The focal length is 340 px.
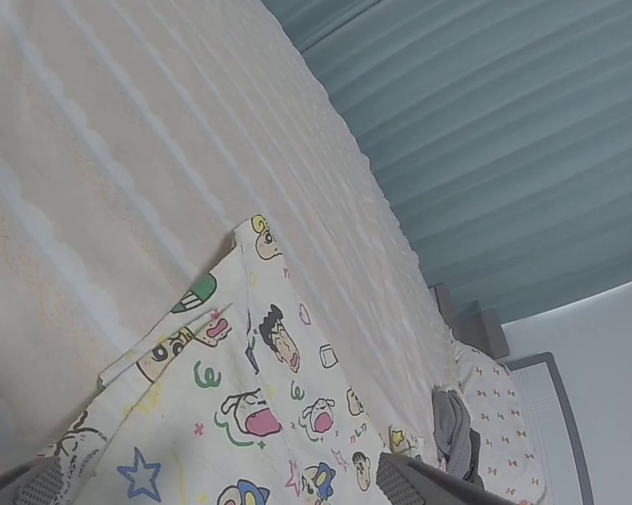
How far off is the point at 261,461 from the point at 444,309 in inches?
66.01

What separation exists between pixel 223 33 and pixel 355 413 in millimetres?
604

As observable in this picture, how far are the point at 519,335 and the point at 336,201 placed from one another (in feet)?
5.340

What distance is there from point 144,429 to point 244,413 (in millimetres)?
74

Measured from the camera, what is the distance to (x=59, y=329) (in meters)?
0.124

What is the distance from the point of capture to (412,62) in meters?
1.251

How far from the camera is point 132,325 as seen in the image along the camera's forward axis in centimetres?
16.3

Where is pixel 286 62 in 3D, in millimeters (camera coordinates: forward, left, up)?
(827, 53, 490)

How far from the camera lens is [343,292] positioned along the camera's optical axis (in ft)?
1.585

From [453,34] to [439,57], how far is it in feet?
0.344

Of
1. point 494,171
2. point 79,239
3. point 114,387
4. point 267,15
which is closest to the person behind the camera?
point 114,387

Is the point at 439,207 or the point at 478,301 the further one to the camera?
the point at 478,301

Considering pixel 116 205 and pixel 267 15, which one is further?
pixel 267 15

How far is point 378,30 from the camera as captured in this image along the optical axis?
1200 millimetres

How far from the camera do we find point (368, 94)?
4.367ft

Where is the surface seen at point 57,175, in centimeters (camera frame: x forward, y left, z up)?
(15.4, 14.3, 4.9)

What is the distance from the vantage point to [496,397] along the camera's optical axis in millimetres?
1269

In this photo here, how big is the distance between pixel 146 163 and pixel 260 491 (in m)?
0.245

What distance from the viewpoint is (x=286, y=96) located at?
25.97 inches

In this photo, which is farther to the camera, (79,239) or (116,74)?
(116,74)

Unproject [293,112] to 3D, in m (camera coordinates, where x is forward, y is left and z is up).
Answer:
(0.653, 0.034, 0.276)

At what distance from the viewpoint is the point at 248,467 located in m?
0.179

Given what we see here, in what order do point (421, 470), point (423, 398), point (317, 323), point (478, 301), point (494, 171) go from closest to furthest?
point (421, 470) < point (317, 323) < point (423, 398) < point (494, 171) < point (478, 301)
